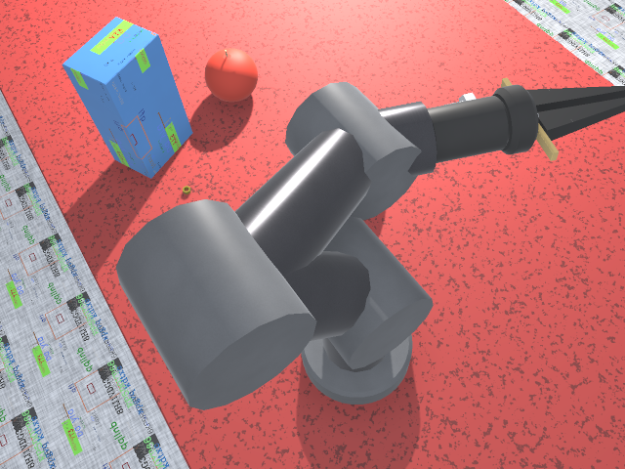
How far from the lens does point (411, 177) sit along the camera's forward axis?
548 millimetres

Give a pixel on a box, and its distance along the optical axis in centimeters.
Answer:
(131, 95), 67.1 centimeters

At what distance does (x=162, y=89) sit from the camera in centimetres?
71.4

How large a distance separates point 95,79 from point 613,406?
0.640m

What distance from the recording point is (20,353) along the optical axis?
134.5 centimetres

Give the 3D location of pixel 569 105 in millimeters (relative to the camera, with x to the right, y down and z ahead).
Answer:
(250, -126, 566)

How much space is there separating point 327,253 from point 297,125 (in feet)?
0.462

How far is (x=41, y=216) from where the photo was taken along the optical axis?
60.53 inches

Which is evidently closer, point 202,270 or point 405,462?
point 202,270

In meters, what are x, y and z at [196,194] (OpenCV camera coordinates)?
(-0.149, -0.051, 0.756)

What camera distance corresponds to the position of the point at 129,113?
2.236 feet

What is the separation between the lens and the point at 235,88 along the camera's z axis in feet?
2.596

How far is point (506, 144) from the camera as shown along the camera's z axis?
0.545 meters

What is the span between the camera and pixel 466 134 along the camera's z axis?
531 millimetres

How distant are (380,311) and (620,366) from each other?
32.6 cm

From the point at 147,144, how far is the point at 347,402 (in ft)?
1.302
